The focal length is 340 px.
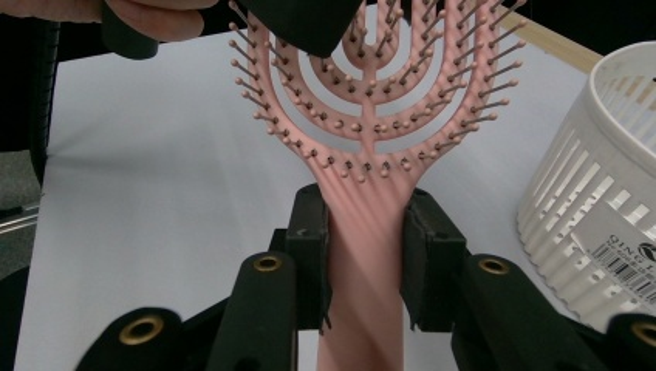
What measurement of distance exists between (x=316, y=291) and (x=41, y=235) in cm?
24.0

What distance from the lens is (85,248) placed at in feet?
0.71

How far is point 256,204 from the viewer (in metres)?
0.24

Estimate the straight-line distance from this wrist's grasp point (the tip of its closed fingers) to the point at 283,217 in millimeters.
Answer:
126

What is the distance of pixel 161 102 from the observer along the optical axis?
0.32 m

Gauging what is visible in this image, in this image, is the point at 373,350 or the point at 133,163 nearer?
the point at 373,350

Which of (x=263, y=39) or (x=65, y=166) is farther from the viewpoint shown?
(x=65, y=166)

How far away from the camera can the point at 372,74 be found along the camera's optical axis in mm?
82

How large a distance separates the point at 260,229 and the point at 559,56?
37.7 centimetres

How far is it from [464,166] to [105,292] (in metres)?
0.26

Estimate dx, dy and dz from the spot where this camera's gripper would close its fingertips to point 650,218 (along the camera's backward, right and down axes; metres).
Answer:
(-0.015, 0.115, 0.006)

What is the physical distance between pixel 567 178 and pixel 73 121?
37.6 centimetres

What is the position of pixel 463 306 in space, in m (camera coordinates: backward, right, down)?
(-0.069, 0.028, 0.025)

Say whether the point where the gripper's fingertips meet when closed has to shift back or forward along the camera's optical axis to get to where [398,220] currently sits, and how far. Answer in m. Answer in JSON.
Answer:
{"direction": "back", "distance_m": 0.025}

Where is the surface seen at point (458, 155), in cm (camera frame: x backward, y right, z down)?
(-26.9, 10.5, -2.4)

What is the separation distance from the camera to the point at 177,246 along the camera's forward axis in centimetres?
21.7

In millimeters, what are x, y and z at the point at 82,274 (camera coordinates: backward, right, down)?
(-205, -150, 55)

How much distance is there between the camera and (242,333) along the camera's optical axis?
5.0 cm

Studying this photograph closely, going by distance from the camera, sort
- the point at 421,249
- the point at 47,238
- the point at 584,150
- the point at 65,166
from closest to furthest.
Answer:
1. the point at 421,249
2. the point at 584,150
3. the point at 47,238
4. the point at 65,166

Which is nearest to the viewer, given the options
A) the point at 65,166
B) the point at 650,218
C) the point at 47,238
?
the point at 650,218

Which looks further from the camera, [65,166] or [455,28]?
[65,166]

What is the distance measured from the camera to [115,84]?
33.8 cm

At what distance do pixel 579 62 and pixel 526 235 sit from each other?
27.5 cm

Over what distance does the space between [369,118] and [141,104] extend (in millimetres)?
305

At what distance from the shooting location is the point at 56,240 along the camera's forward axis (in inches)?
8.67

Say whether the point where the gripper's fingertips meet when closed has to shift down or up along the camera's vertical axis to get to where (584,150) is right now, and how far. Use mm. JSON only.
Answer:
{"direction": "up", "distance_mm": 22}

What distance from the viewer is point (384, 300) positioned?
88mm
